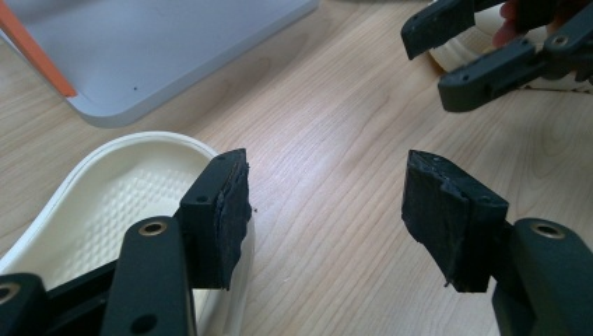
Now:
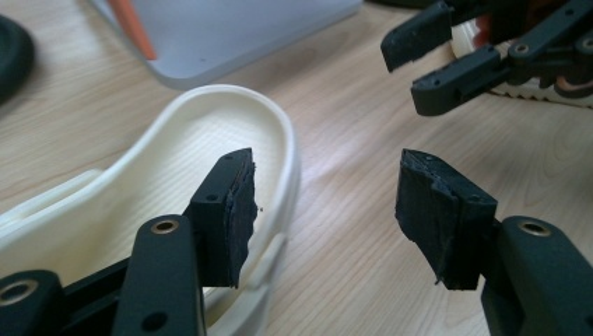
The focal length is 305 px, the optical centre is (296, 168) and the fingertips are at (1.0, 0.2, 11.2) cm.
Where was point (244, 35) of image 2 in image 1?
[183, 52]
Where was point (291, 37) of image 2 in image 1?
[241, 46]
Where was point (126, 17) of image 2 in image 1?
[22, 45]
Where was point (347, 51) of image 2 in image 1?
[308, 55]
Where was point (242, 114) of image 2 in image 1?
[175, 162]
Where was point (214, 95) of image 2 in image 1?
[136, 147]
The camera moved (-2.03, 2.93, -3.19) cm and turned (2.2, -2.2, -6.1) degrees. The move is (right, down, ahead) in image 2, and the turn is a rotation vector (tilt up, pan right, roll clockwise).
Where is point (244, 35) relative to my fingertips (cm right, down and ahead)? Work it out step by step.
Same point in image 1: (183, 52)
Lens distortion: small
With the camera's turn undone = (183, 52) rotated by (-2.2, 2.2, 6.1) degrees = (210, 56)
Parallax in x = 210 − 244 = -34 px
Pixels from centre = 210 − 296 = -86 px
Depth = (focal length × move right − pixels from centre × move ahead) ÷ parallax = (305 × (-2.03) − (-86) × (-3.19)) ÷ (-34) = (-619.15 − 274.34) ÷ (-34) = -893.49 ÷ (-34) = 26.3 cm
Right of the camera = (x − centre x) × depth ÷ focal length = (244 − 296) × 26.3 ÷ 305 = -4.5 cm
Down from the camera = (y − centre y) × depth ÷ focal length = (35 − 168) × 26.3 ÷ 305 = -11.5 cm
Offset = (right, down, depth) − fingertips = (-4.5, -11.5, 26.3) − (1.0, 0.2, 11.2) = (-5.5, -11.7, 15.1) cm
Between the fingers? no
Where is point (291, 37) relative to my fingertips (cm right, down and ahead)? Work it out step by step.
Same point in image 1: (241, 46)
Lens distortion: small
With the camera's turn undone = (241, 46) rotated by (-2.2, 2.2, 6.1) degrees = (266, 56)
Parallax in x = 266 − 291 = -25 px
Pixels from centre = 266 − 296 = -30 px
Depth = (focal length × move right − pixels from centre × move ahead) ÷ parallax = (305 × (-2.03) − (-30) × (-3.19)) ÷ (-25) = (-619.15 − 95.7) ÷ (-25) = -714.85 ÷ (-25) = 28.6 cm
Right of the camera = (x − centre x) × depth ÷ focal length = (291 − 296) × 28.6 ÷ 305 = -0.5 cm
Down from the camera = (y − centre y) × depth ÷ focal length = (37 − 168) × 28.6 ÷ 305 = -12.3 cm
Offset = (right, down, depth) − fingertips = (-0.5, -12.3, 28.6) − (1.0, 0.2, 11.2) = (-1.5, -12.5, 17.4) cm
Between the fingers? no
